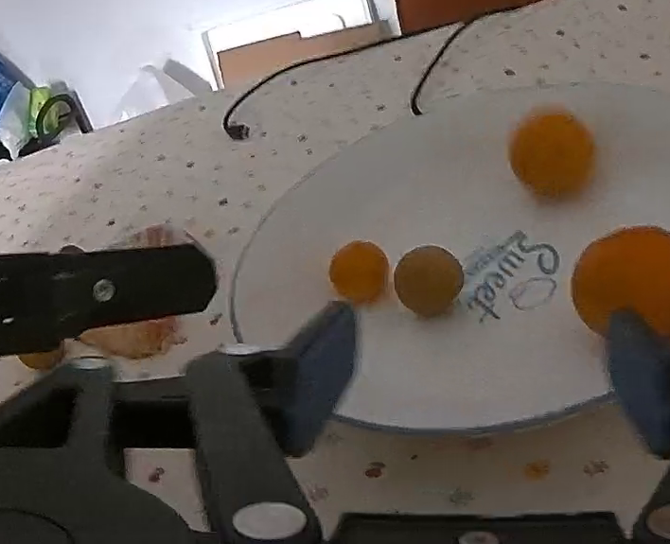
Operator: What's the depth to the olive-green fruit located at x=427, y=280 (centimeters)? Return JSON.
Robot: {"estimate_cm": 26.3}
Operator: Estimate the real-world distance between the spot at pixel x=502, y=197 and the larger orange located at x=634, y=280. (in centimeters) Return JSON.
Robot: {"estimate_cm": 11.9}
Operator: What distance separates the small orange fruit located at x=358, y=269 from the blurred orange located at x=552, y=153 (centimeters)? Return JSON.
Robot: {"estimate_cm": 9.5}
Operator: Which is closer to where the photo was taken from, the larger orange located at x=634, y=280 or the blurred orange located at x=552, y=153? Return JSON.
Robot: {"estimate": "larger orange"}
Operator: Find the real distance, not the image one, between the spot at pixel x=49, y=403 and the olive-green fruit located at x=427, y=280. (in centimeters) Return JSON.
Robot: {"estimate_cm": 19.1}
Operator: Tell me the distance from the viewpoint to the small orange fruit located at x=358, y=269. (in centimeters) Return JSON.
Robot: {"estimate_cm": 28.7}
